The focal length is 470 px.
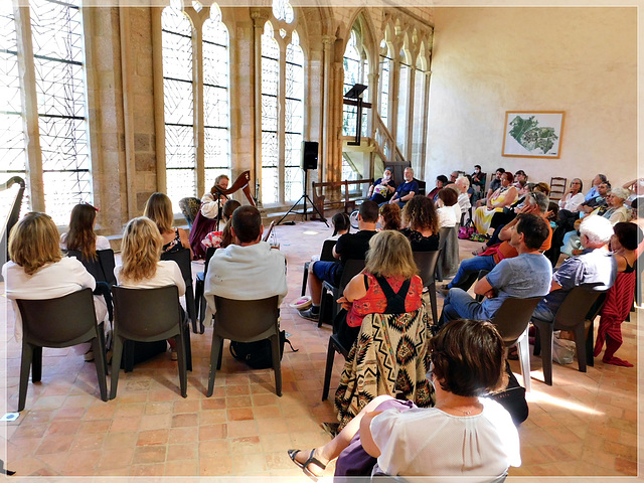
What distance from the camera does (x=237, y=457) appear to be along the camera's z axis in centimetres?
250

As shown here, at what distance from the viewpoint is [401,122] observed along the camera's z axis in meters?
14.5

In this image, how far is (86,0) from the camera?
6.65 metres

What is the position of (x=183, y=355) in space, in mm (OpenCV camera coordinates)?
(-900, 743, 3074)

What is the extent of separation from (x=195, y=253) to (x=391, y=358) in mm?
4332

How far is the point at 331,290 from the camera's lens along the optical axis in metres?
4.14

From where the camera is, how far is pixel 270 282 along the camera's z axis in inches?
118

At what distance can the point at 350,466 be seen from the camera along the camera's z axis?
1.69 metres

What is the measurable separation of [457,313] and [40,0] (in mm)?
6658

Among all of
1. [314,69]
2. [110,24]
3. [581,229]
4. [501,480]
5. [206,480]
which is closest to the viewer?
[501,480]

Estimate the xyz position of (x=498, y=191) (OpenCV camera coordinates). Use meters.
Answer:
(3.43, -0.97, 9.17)

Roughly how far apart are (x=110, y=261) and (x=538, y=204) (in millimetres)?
4251

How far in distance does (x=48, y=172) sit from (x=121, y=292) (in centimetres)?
485

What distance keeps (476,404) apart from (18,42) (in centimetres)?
701

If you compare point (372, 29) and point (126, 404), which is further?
point (372, 29)

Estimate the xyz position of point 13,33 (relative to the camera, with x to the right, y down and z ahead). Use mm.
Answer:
(-3927, -2646, 6016)

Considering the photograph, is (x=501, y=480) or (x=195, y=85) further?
(x=195, y=85)

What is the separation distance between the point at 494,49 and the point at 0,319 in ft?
43.4

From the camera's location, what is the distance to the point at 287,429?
277 centimetres

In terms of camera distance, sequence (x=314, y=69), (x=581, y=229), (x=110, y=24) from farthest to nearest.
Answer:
(x=314, y=69)
(x=110, y=24)
(x=581, y=229)

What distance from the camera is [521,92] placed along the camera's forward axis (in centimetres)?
1293

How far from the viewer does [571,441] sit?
275 cm

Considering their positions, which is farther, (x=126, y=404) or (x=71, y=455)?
(x=126, y=404)
